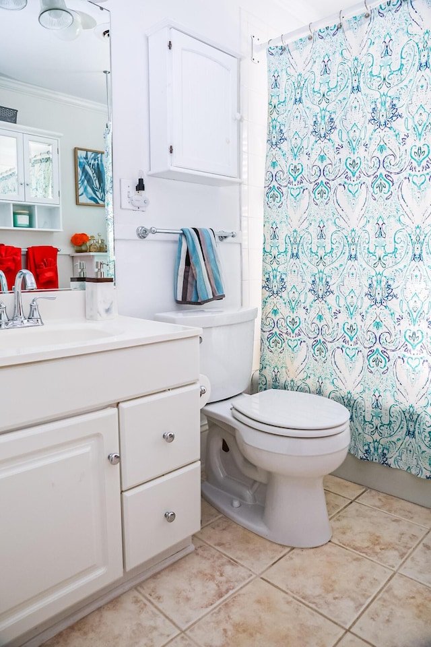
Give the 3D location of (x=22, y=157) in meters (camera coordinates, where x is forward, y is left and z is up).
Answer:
(1.49, 0.61, 0.53)

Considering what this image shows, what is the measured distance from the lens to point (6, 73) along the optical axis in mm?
1460

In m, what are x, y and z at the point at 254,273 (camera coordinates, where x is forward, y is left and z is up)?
(2.35, -0.20, 0.25)

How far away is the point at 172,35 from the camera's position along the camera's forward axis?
1.71 metres

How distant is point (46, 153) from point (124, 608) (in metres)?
1.41

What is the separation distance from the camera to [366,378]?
6.22ft

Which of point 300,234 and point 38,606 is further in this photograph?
point 300,234

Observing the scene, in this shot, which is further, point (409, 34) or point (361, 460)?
point (361, 460)

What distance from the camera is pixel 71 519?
117 centimetres

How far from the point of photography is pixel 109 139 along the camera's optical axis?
169 centimetres

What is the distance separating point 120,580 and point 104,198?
4.13ft

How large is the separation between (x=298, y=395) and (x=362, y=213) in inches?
29.7

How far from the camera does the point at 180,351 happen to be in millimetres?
1384

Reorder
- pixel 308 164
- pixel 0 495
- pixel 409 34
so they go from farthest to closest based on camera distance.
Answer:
pixel 308 164 → pixel 409 34 → pixel 0 495

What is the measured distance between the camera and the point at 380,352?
1841 millimetres

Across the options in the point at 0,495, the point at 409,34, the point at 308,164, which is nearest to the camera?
the point at 0,495

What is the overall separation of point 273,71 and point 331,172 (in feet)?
1.89

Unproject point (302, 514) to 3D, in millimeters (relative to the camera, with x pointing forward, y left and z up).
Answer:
(1604, -297, -656)

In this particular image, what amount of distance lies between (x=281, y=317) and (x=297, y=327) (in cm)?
10

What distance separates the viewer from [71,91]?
1591 millimetres

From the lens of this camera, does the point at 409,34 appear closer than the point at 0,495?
No

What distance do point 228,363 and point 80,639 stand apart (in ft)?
3.27

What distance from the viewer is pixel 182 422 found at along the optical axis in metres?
1.43
